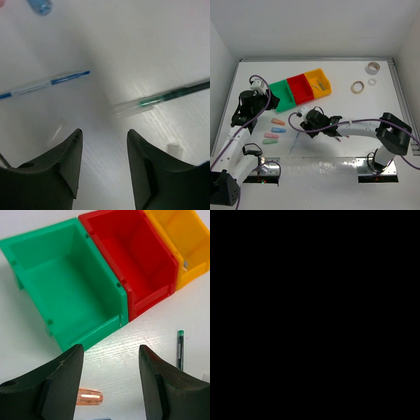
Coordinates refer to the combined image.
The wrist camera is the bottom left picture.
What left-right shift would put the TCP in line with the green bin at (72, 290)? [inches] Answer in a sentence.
The sideways correction needed to align the end effector with the green bin at (72, 290) is 2.9 inches to the left.
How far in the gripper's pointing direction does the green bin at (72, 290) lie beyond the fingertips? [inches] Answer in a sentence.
Counting only the direction the gripper points, the green bin at (72, 290) is ahead of the jaw tips by 7.0 inches.
